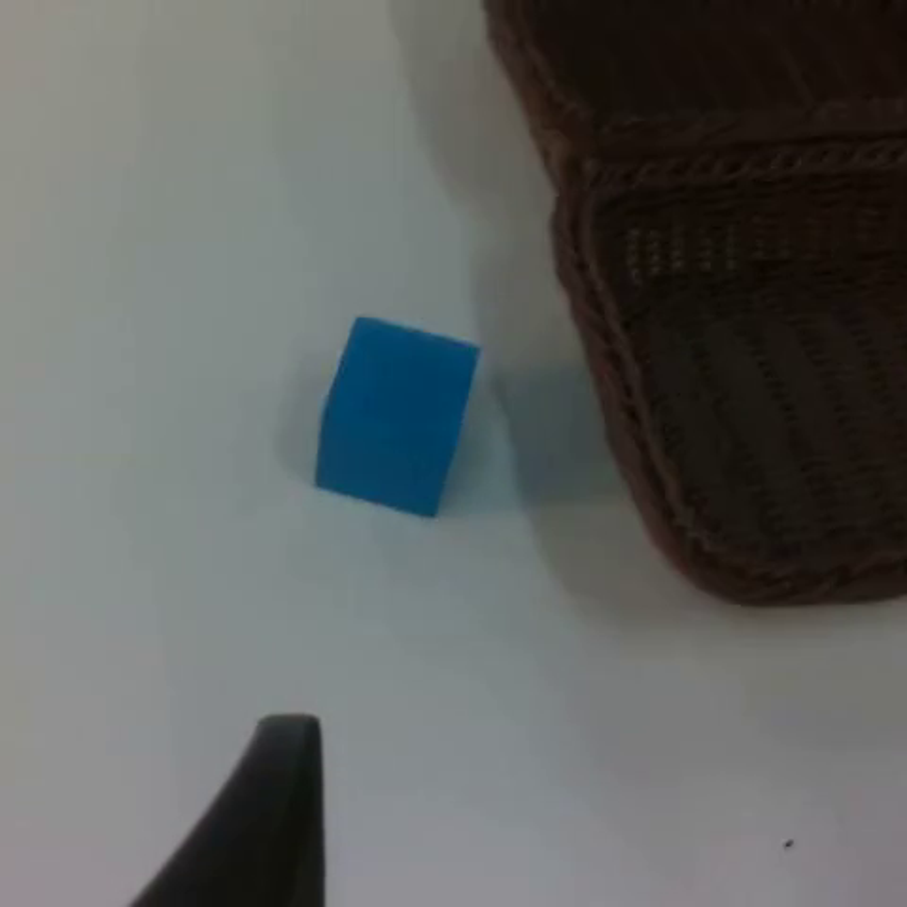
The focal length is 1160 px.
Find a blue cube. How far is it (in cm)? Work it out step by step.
Location: (395, 418)
Endpoints: (369, 501), (417, 330)
Size in the image = sqrt((417 - 369)^2 + (501 - 330)^2) = 178 px
Actual size: about 6.8 cm
Distance = focal length * actual size / size in the image = 1160 * 6.8 / 178 = 44.3 cm
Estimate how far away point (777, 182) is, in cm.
47.4
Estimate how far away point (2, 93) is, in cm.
55.2
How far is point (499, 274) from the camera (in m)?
0.515
